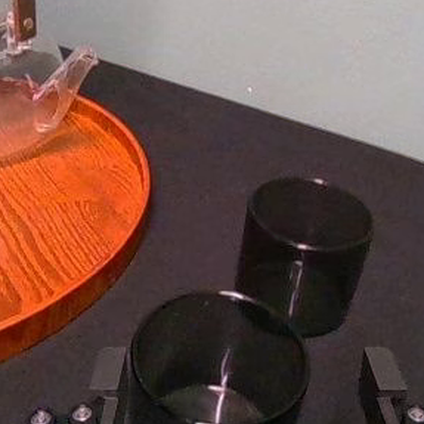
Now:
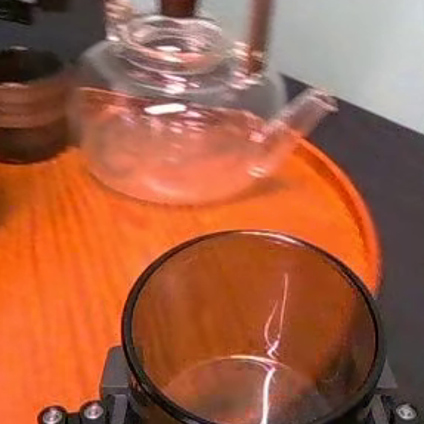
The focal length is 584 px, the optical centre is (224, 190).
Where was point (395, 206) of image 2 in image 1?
[173, 148]
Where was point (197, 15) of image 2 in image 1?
out of view
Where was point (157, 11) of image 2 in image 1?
out of view
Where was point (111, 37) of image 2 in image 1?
out of view
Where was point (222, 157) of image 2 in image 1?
[7, 116]
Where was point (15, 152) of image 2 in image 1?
out of view
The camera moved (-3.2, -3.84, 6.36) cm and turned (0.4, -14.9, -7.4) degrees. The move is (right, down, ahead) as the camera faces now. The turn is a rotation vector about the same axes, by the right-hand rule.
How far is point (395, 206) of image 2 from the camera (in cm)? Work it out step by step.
Match in image 1: (173, 148)
Lens distortion: small
Corrected for the turn = (173, 148) rotated by (-0.4, 14.9, 7.4) degrees = (331, 155)
Parallax in x = 331 - 395 = -64 px
Pixels from centre = 331 - 224 = 107 px
Depth = (focal length · move right - pixels from centre · move ahead) / parallax = (584 · (-3.2) - 107 · 6.36) / (-64) = (-1868.8 - 680.52) / (-64) = -2549.32 / (-64) = 39.8 cm
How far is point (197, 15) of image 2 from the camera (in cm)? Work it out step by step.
Match in image 1: out of view, so can't triangulate
Depth by eye ≈ 35.9 cm
